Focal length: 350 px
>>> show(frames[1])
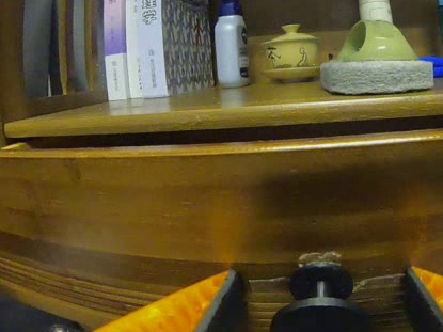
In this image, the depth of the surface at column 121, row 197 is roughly 6.3 inches.
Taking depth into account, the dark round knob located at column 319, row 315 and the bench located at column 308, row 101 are 5.2 inches apart.
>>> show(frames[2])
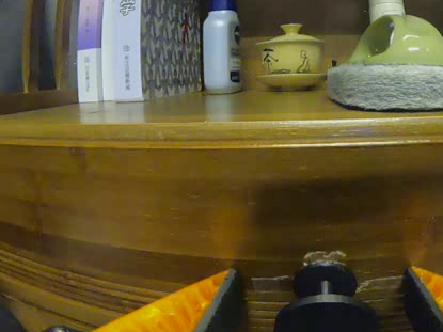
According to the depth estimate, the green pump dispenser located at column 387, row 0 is 12.9 inches from the camera.
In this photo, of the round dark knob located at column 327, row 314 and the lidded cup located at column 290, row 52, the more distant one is the lidded cup.
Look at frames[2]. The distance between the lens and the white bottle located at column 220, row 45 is 14.0 inches.
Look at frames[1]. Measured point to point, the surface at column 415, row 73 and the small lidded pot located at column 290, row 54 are 8.9 inches apart.
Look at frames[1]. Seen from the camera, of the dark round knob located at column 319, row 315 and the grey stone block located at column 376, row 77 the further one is the grey stone block.
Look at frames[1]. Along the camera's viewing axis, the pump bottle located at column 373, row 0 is 15.0 inches out.
